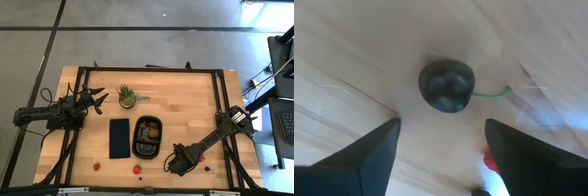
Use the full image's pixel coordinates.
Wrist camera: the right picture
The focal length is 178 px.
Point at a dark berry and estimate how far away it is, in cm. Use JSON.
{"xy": [446, 86], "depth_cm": 8.5}
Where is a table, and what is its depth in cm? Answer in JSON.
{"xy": [319, 54], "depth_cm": 8.1}
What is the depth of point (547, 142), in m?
0.133
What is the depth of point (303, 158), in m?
0.114
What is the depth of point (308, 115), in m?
0.097
